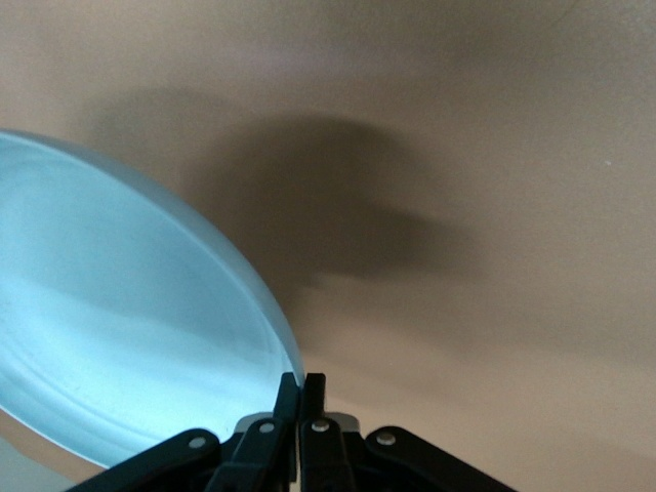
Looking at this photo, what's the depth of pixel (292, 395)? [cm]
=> That's 13.8 cm.
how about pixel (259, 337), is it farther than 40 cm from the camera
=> No.
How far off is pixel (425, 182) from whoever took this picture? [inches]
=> I'd say 7.2 in.
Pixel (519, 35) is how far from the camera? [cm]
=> 14.0 cm or so.
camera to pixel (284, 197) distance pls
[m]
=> Depth: 0.214 m.
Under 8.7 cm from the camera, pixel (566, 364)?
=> No.
